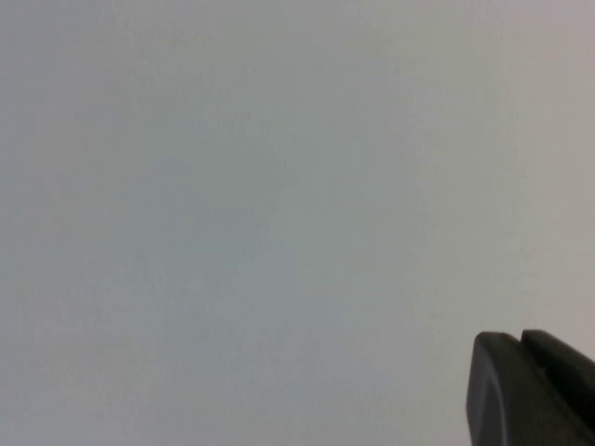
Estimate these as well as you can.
[request] Where along the depth axis is point (59, 55), counting from the camera? Use mm. Return JSON.
[reply] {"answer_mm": 348}
[request] Where along the depth axis is point (514, 400), counting from the camera? Use mm. Return JSON.
[reply] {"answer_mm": 83}
[request] Where along the depth axis is point (515, 385), counting from the camera? Use mm. Return JSON.
[reply] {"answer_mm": 87}
